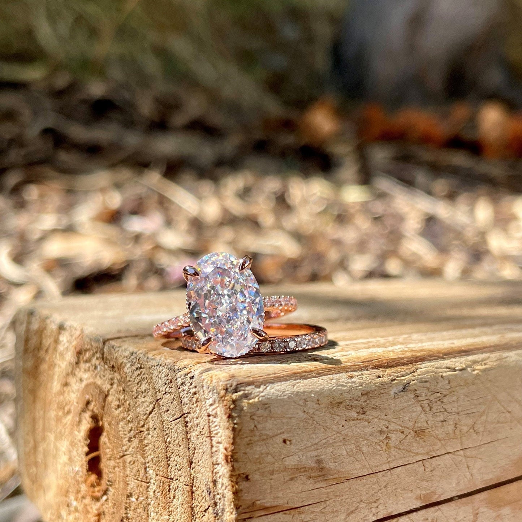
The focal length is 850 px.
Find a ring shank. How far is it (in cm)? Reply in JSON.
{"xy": [276, 339], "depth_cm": 10.4}
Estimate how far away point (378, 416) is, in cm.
9.4
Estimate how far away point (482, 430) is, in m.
0.10
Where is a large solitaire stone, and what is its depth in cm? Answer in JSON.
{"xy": [225, 304], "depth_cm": 10.6}
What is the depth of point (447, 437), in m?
0.10
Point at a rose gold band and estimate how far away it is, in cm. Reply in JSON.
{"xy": [185, 323], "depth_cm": 10.7}
